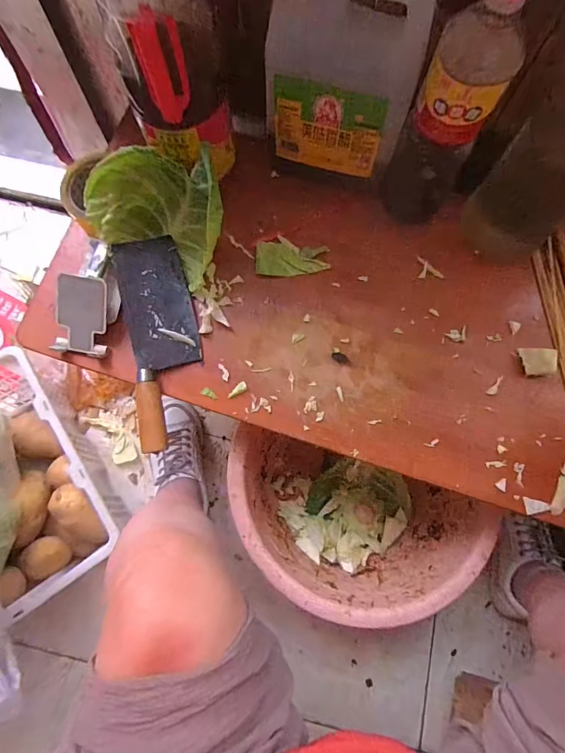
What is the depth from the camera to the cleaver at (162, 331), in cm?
49.6
